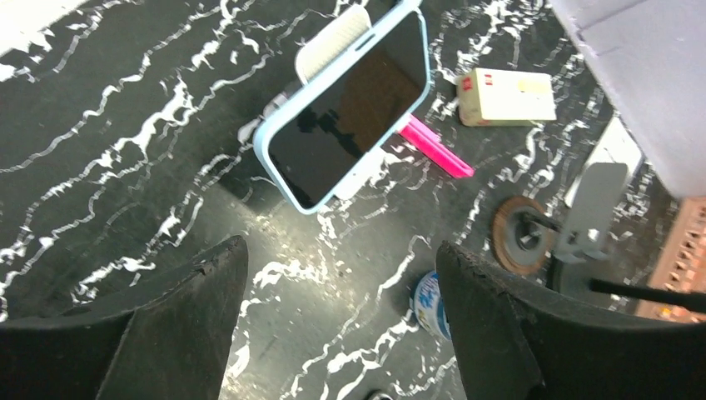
Hey, which is nearer the camera, the spot at 514,309 or the spot at 572,122? Use a full sentence.
The spot at 514,309 and the spot at 572,122 differ in depth, and the closer of them is the spot at 514,309.
How distant is the spot at 613,107 from the spot at 472,154? No need to be exact. Use a full sentence.
The distance separating the spot at 472,154 and the spot at 613,107 is roughly 283 millimetres.
What distance is there between the spot at 514,309 and the spot at 565,40? No need to be exact. Use a full sentence.
Measured in 3D, the distance from the spot at 514,309 to the spot at 565,40 is 540 millimetres.
In terms of distance to the camera, which is greater: the spot at 472,154 or the spot at 181,88? Use a full sentence.
Of the spot at 472,154 and the spot at 181,88, the one farther from the camera is the spot at 472,154.
